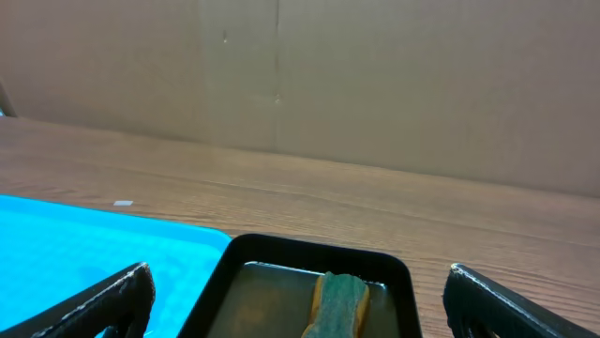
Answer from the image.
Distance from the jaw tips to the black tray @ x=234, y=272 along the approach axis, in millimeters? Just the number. 180
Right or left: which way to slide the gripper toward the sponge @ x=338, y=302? right
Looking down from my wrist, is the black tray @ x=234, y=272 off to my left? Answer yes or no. Yes.
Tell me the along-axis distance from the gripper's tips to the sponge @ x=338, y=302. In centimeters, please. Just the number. 12.6
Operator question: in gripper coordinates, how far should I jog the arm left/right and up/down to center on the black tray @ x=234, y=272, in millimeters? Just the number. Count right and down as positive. [-69, 169]
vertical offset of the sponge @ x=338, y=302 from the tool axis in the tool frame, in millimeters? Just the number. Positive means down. 152
